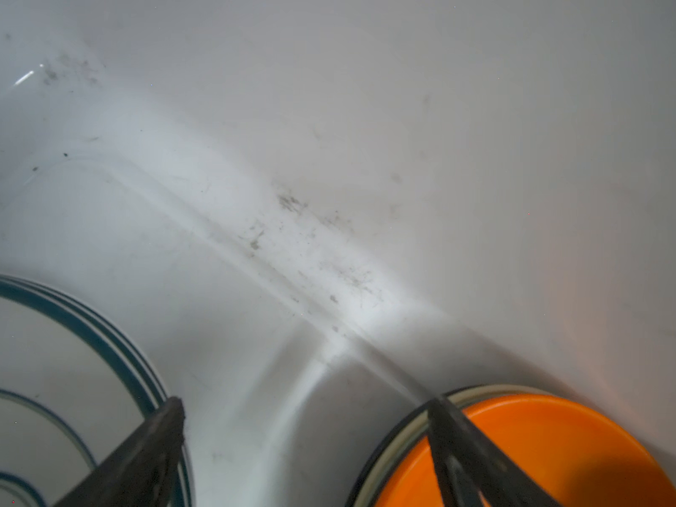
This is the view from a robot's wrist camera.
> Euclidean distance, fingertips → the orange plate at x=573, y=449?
5.1in from the fingertips.
